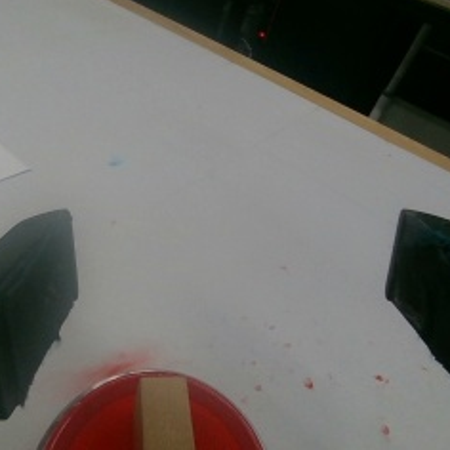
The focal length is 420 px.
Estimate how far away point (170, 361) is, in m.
0.179
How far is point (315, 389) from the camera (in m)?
0.186
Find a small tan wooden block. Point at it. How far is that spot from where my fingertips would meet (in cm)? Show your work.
Where the fingertips would meet: pixel (232, 245), depth ≈ 11.2 cm
Small tan wooden block: pixel (163, 401), depth ≈ 12.8 cm
Forward = object depth - fingertip depth = 12.8 - 11.2 = 1.6 cm
Right of the fingertips ≈ -2.0 cm
Down from the fingertips ≈ 4.9 cm
Total distance = √(forward² + right² + down²) = √(1.6² + (-2.0)² + 4.9²) = 5.5 cm
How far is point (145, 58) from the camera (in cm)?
43.2
